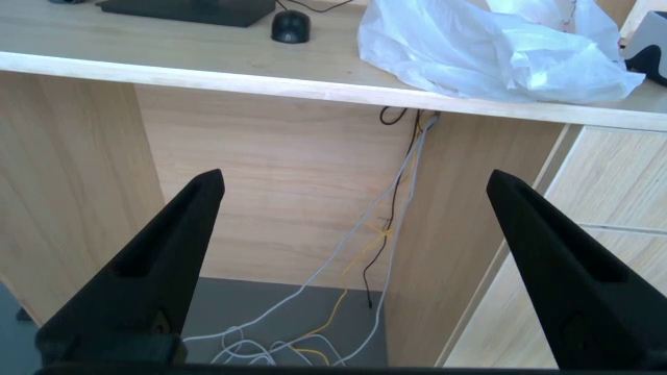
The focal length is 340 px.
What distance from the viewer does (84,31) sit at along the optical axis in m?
0.412

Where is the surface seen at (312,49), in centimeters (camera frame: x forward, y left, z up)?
(41.5, 2.3, 17.4)

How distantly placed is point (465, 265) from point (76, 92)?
75.2 cm

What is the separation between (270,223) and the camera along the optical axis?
3.371ft

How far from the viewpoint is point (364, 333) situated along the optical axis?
1043 mm

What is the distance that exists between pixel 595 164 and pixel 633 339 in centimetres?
39.0

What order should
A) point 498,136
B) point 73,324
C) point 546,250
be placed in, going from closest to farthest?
point 73,324 → point 546,250 → point 498,136

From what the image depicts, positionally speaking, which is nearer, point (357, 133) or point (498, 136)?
point (498, 136)

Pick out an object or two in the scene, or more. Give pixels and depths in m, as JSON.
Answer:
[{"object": "bag", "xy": [490, 47], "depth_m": 0.274}]

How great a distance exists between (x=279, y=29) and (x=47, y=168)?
1.576 feet

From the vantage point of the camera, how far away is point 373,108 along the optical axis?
78.2 cm

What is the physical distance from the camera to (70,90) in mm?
607

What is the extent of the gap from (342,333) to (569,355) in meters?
1.033

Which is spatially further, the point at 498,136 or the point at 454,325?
the point at 454,325

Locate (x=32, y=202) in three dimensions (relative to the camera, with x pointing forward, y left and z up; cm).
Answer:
(57.1, 49.9, -1.6)

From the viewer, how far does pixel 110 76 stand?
0.353 metres

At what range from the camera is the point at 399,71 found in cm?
34.1

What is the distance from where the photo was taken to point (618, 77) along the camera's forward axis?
0.265 meters
